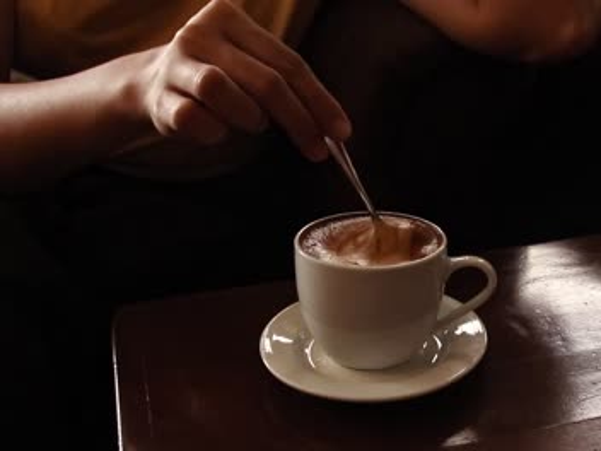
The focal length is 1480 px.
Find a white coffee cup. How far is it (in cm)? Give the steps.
Location: (379, 301)
Edge pixels: (301, 308), (494, 289)
Apparent size = sqrt((494 - 301)^2 + (308 - 289)^2) = 194 px
Actual size ≈ 11.8 cm
Depth = focal length * actual size / apparent size = 1480 * 11.8 / 194 = 90.0 cm
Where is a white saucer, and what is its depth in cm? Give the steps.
Location: (379, 383)
Edge pixels: (263, 363), (482, 356)
Apparent size = sqrt((482 - 263)^2 + (363 - 356)^2) = 219 px
Actual size ≈ 13.5 cm
Depth = focal length * actual size / apparent size = 1480 * 13.5 / 219 = 91.2 cm
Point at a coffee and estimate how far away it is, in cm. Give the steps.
Location: (371, 240)
Edge pixels: (299, 241), (443, 240)
Apparent size = sqrt((443 - 299)^2 + (241 - 240)^2) = 144 px
Actual size ≈ 8.9 cm
Depth = focal length * actual size / apparent size = 1480 * 8.9 / 144 = 91.5 cm
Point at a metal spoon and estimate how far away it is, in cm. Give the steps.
Location: (350, 173)
Edge pixels: (326, 137), (378, 219)
Apparent size = sqrt((378 - 326)^2 + (219 - 137)^2) = 97 px
Actual size ≈ 6.2 cm
Depth = focal length * actual size / apparent size = 1480 * 6.2 / 97 = 94.6 cm
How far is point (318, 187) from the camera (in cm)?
127.1
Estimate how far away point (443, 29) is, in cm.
119.9
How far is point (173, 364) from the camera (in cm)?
92.9
